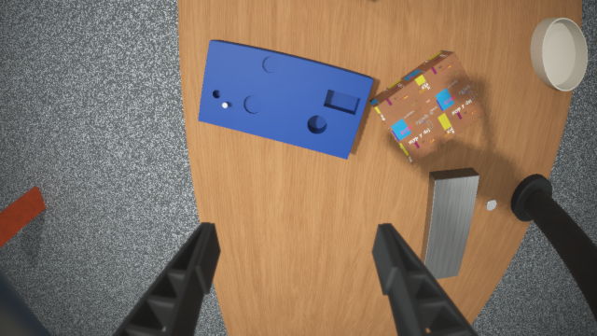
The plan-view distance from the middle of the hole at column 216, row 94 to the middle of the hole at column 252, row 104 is 5.0 cm.
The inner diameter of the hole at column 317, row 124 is 2.5 cm.
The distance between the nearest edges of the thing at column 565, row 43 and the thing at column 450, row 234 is 18.3 cm.
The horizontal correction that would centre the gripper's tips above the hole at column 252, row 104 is 8.2 cm.
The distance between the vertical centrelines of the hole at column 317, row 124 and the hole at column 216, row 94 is 13.5 cm.
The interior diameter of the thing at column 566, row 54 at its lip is 10.7 cm.
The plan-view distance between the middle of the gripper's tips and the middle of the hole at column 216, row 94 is 13.0 cm.
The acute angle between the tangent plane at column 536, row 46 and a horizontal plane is 88°.
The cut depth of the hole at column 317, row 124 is 2.4 cm.
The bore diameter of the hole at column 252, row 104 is 2.4 cm.
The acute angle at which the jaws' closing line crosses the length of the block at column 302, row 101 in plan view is 13°.
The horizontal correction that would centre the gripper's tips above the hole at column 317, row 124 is 2.9 cm.
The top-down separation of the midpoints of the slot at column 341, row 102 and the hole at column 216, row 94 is 15.9 cm.
